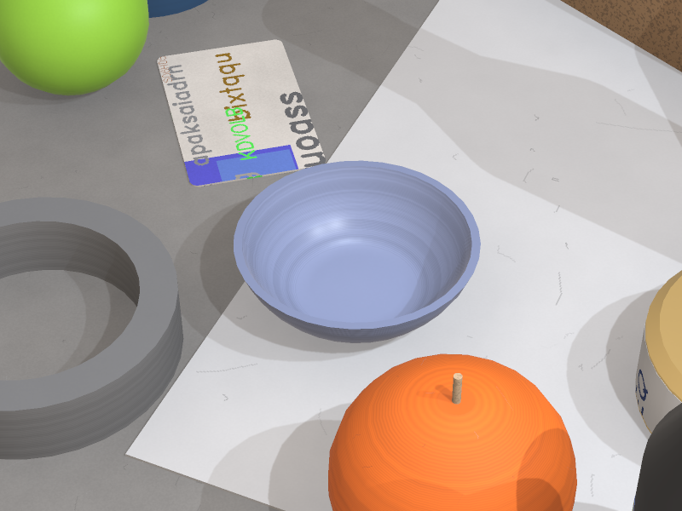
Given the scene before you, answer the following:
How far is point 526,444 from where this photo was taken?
17.31 inches

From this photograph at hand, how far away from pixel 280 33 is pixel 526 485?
1.006 ft

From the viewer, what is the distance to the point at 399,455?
0.437 meters

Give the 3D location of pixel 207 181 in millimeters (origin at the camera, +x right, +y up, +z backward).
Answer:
(-51, 28, -615)

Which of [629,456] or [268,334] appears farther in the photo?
[268,334]

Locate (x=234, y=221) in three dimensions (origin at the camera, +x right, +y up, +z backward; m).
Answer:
(-0.040, 0.013, -0.600)

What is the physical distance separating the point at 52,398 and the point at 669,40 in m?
0.306

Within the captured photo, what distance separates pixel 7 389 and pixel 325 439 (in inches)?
4.07

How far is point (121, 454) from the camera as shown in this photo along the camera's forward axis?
51.8 centimetres

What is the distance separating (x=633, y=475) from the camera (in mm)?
509

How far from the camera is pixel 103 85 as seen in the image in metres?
0.642

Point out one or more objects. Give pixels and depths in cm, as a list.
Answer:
- card [239, 113]: 64.6 cm

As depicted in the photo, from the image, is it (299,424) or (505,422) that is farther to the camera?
(299,424)

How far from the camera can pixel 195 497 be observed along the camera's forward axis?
0.505 metres

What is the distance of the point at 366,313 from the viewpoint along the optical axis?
55.7 cm

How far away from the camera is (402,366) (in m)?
0.463

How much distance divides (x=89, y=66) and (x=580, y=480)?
0.257 meters

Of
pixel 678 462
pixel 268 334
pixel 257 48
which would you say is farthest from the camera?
pixel 257 48
